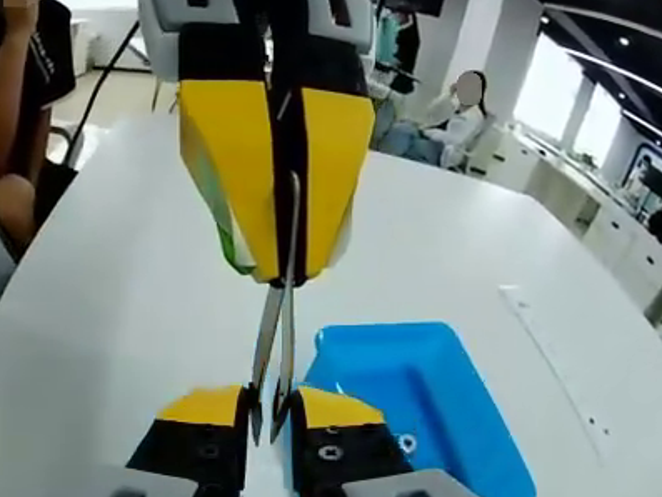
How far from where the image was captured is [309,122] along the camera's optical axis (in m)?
0.08

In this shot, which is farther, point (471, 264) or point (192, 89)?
point (471, 264)

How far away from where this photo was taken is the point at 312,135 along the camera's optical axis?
0.08 m

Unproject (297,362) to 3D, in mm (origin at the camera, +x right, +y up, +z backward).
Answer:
(-24, -90, -268)

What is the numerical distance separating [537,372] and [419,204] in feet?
1.19

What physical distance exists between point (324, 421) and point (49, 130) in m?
0.95

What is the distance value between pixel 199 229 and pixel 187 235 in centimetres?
1.8

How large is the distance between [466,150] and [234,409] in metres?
2.53

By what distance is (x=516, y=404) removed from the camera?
299 mm

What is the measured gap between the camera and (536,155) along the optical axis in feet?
8.77

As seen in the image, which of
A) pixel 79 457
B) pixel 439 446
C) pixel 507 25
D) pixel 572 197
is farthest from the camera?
pixel 507 25

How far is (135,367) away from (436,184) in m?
0.70

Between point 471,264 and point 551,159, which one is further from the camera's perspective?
point 551,159

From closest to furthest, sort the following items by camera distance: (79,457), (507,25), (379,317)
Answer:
(79,457) → (379,317) → (507,25)

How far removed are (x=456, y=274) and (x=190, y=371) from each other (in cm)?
36.2

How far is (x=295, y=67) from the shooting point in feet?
0.28

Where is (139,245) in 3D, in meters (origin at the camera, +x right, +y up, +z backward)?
(-0.184, 0.001, -0.305)

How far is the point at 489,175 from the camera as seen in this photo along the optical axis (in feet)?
11.31

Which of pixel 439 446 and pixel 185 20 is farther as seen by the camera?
pixel 439 446

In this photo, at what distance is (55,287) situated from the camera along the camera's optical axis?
226 millimetres

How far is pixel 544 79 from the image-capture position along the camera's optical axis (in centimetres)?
402.3

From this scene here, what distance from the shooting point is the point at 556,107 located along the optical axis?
4.28 m

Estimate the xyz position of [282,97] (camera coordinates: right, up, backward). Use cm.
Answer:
(-1.2, 4.0, -8.8)
